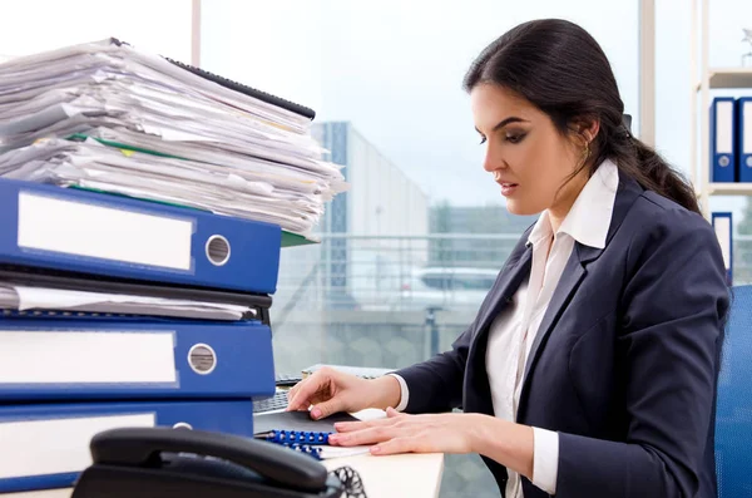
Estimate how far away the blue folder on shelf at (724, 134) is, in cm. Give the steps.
Edges: (723, 96), (723, 183)
True size ≈ 28.0 cm
Size in pixels = 183 − 96 = 87 px
Focal length ≈ 770 px
Distance from the camera = focal length × true size / size in pixels = 770 × 28.0 / 87 = 247.8 cm
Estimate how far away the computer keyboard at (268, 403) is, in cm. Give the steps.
Edges: (252, 405), (287, 399)
True size ≈ 5.5 cm
Size in pixels = √((287 − 252)² + (405 − 399)²) = 36 px
Distance from the camera = focal length × true size / size in pixels = 770 × 5.5 / 36 = 117.6 cm
